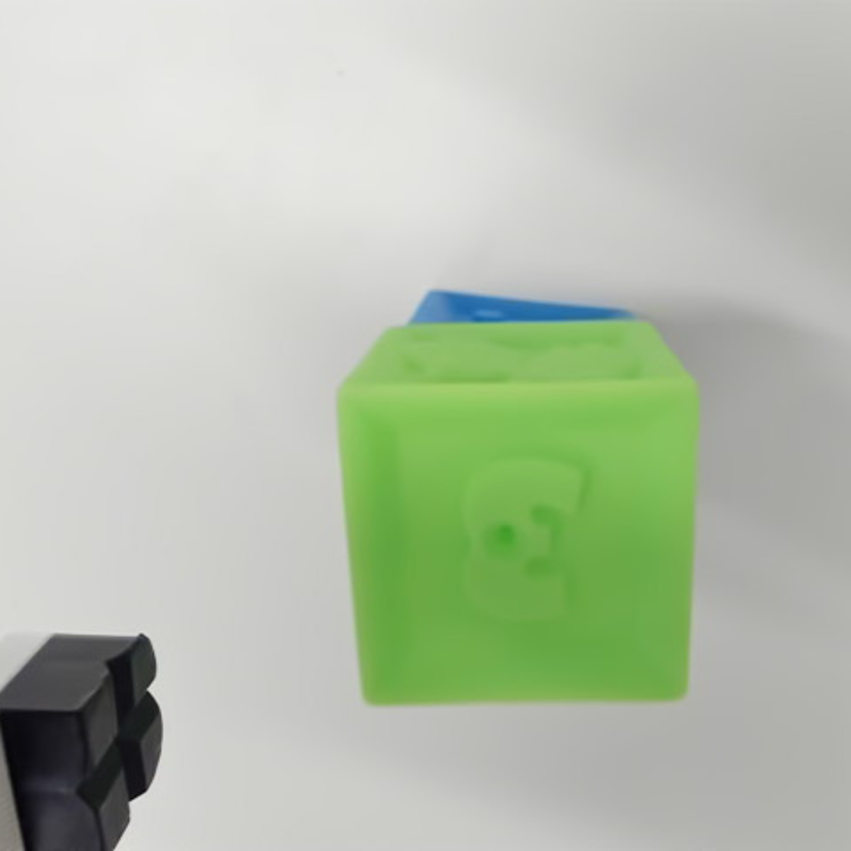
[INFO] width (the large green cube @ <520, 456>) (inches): 2
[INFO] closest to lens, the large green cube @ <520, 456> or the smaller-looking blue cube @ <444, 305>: large green cube
